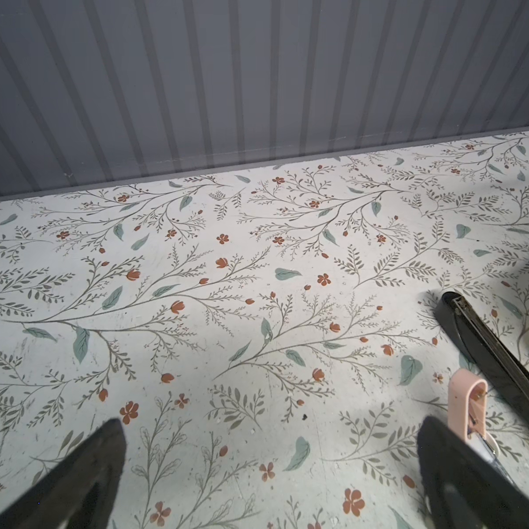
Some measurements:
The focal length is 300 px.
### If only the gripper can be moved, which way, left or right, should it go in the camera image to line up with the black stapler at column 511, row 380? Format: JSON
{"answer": "right"}

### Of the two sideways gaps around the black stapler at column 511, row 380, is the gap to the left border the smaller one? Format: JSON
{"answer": "no"}

